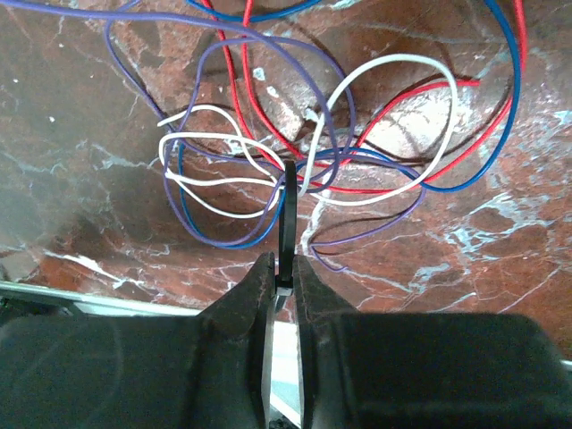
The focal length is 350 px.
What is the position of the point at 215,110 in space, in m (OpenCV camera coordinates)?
(-0.035, -0.052, 0.172)

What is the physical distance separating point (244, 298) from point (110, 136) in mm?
161

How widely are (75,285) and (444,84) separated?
40.8cm

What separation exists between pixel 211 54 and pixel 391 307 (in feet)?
0.644

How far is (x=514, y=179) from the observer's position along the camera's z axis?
0.503 feet

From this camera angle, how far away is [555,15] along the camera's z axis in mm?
111

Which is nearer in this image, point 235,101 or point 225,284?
point 235,101

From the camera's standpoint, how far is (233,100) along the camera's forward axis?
16.4cm

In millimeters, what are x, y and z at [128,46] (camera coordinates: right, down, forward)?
(-74, -79, 160)

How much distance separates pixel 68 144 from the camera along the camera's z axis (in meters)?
0.220

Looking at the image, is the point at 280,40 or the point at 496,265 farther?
the point at 496,265

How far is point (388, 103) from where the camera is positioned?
14.5cm

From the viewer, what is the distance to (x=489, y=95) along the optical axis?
0.434 feet

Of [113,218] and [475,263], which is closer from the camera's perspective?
[475,263]

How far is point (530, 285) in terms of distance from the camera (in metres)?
0.194

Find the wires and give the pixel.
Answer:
[308, 172]

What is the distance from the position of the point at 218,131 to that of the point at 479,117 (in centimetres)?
12.0

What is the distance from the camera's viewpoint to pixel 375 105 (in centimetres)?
14.8

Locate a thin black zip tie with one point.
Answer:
[288, 210]
